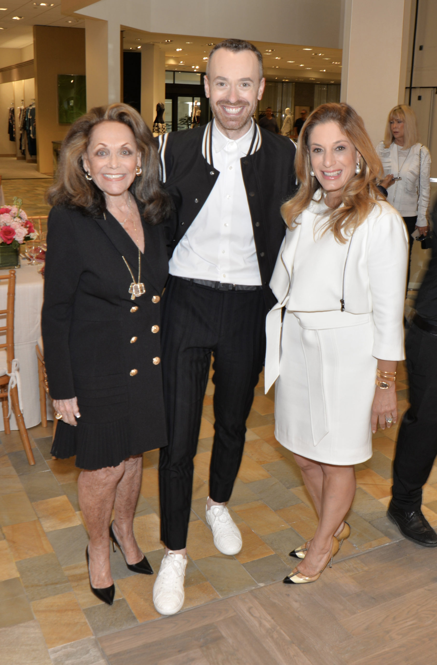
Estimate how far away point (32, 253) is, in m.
4.328
